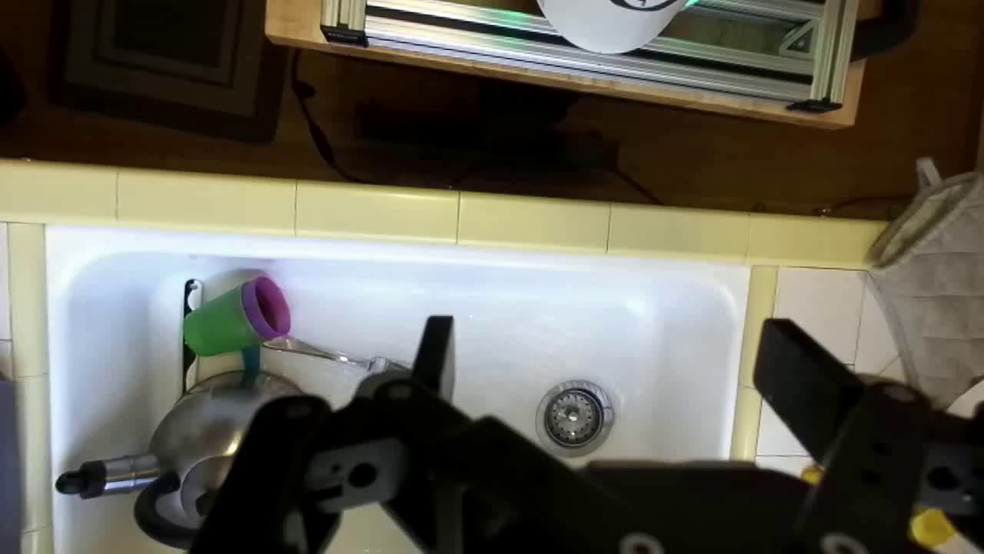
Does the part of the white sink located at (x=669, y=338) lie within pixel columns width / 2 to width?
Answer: yes
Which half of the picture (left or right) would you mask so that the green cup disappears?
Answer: left
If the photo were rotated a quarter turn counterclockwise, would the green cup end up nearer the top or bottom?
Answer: bottom
